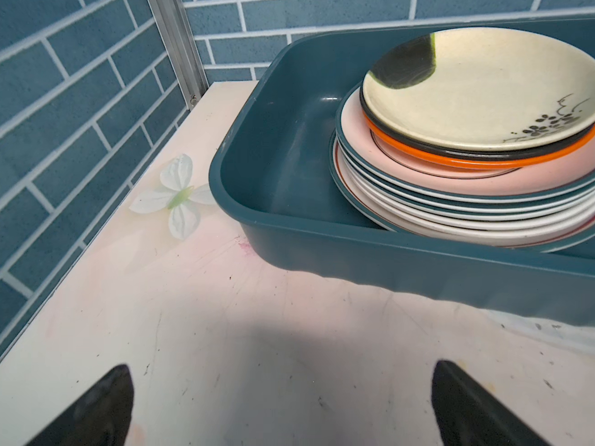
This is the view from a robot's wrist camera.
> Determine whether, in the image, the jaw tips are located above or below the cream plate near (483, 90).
below
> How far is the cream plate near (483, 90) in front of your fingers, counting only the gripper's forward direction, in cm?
~18.5 cm
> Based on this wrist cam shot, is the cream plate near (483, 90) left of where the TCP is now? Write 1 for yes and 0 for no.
0
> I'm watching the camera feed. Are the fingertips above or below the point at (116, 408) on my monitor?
above
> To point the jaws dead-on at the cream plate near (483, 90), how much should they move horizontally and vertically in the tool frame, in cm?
right: 16.2 cm and up: 5.2 cm
